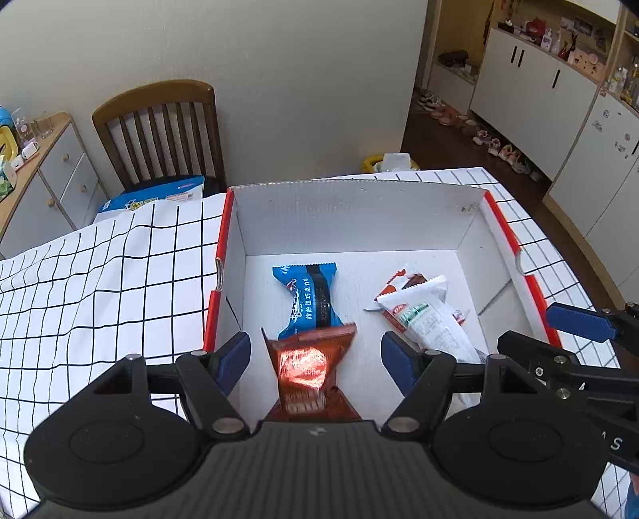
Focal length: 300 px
### camera to the spot at x=341, y=42 distance pls
(A) 44 centimetres (B) 143 centimetres (C) 80 centimetres (D) 257 centimetres
(C)

### What is the depth value of the spot at x=122, y=123?
(A) 316 centimetres (B) 37 centimetres (C) 76 centimetres (D) 155 centimetres
(C)

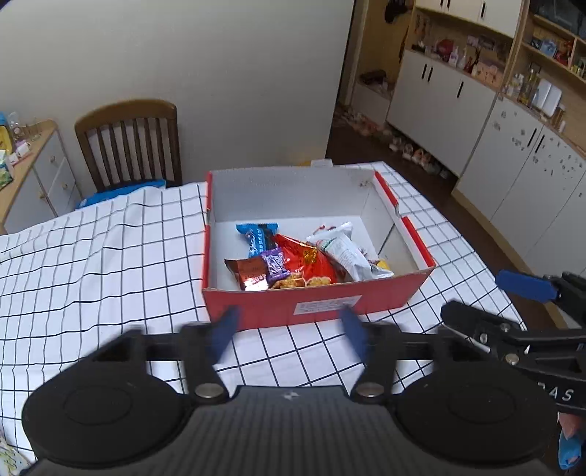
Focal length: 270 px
### camera to the spot at x=331, y=152 distance pls
(A) 218 centimetres (B) 306 centimetres (C) 430 centimetres (D) 604 centimetres
(A)

### What is the depth value of the spot at x=233, y=184?
(A) 41 centimetres (B) 227 centimetres (C) 128 centimetres (D) 73 centimetres
(A)

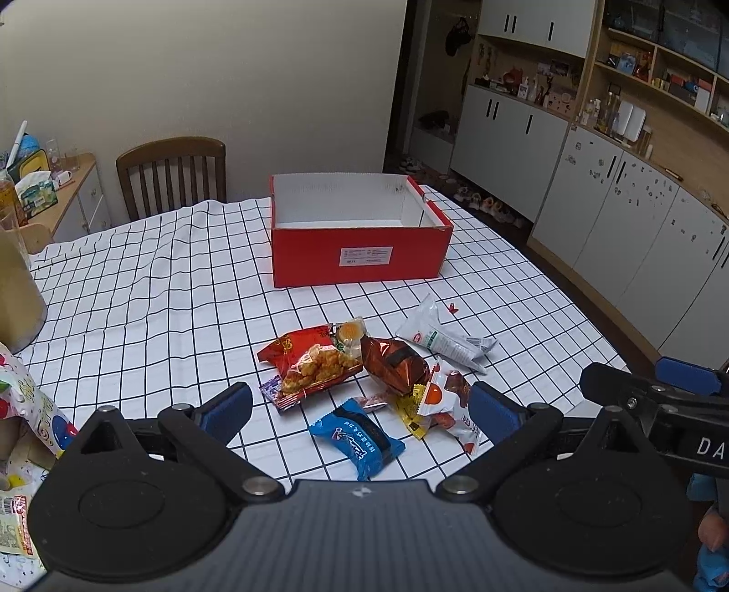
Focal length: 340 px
### camera to the spot at x=282, y=170 distance pls
(A) 136 centimetres (B) 223 centimetres (C) 50 centimetres (D) 83 centimetres
(A)

### What is the depth value of the spot at x=567, y=47?
(A) 63 centimetres (B) 138 centimetres
(B)

